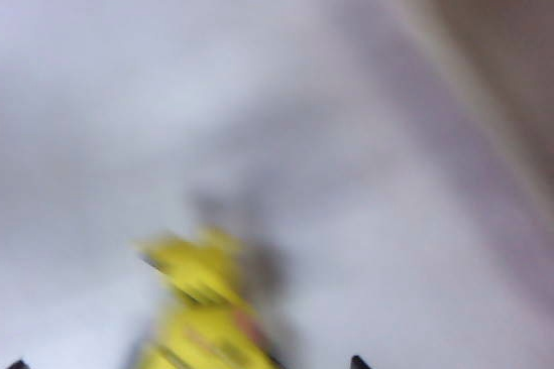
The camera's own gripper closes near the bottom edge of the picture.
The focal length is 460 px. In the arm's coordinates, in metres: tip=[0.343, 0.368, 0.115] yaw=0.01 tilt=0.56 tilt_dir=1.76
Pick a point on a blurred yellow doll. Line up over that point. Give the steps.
Blurred yellow doll: at (211, 332)
Going straight down, the gripper lands at: (231, 295)
Error right in the picture ≈ -0.006 m
Error up in the picture ≈ -0.011 m
Picture right, in the arm's axes = (cos(yaw), sin(yaw)) = (cos(0.01), sin(0.01)) = (1.000, 0.010)
Picture up, in the arm's axes = (-sin(yaw), cos(yaw)) = (-0.010, 1.000)
Move = error right × picture right + error up × picture up = -0.006 × (1.000, 0.010) + (-0.011) × (-0.010, 1.000) = (-0.006, -0.011) m
New position = tip + move = (0.343, 0.368) + (-0.006, -0.011) = (0.337, 0.357) m
Length of the move = √((-0.006)² + (-0.011)²) = 0.013 m
Already lined up (within 0.02 m)? 0.013 < 0.02, so yes
